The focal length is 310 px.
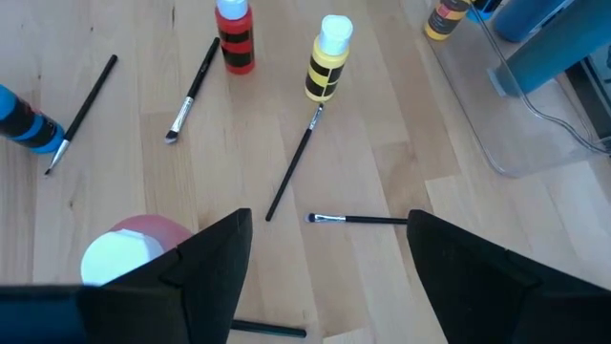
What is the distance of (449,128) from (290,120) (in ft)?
0.600

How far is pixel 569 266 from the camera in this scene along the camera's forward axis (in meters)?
0.320

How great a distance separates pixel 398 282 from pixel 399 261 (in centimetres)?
2.0

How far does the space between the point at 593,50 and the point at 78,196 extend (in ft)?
1.677

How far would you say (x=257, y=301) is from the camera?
10.96 inches

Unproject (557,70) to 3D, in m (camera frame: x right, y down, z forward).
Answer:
(0.272, -0.106, 0.330)

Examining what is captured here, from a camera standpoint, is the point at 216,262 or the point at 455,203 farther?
the point at 455,203

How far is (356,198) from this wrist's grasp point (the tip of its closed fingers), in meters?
0.213

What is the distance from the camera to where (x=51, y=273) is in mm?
267

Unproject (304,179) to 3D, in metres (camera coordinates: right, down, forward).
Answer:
(0.000, 0.010, 0.318)

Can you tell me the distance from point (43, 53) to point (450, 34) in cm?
47.5

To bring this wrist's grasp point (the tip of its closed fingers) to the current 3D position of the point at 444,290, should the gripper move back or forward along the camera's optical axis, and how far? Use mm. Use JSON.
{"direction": "back", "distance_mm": 25}

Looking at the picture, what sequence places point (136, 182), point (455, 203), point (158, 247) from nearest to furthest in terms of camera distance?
point (158, 247) → point (136, 182) → point (455, 203)

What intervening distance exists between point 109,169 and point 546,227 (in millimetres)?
456

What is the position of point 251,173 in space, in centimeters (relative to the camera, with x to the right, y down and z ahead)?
(-5.3, 0.4, 31.4)

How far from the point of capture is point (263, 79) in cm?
34.9

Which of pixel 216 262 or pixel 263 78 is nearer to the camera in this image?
pixel 216 262

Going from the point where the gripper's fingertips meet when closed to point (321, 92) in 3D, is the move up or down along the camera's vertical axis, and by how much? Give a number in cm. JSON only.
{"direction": "up", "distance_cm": 10.0}

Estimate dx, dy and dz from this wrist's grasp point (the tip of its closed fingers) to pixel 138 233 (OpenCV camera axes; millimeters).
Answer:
(-84, 10, 29)

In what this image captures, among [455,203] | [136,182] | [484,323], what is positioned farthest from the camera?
[455,203]

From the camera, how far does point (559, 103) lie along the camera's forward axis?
385mm

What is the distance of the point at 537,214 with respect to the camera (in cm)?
33.5

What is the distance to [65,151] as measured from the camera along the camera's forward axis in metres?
0.300

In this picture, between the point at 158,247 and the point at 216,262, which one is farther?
the point at 158,247

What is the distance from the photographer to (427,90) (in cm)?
36.8

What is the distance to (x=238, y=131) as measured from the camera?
0.326m

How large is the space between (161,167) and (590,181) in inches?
18.65
